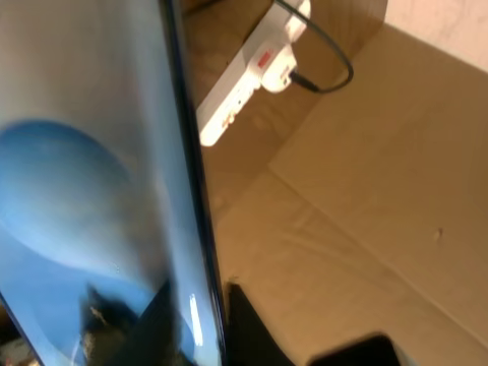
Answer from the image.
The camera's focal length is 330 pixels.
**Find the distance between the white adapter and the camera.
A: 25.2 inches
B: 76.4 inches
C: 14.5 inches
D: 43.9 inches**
C

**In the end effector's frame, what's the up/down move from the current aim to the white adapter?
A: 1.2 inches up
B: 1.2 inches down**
A

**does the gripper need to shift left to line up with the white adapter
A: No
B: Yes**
A

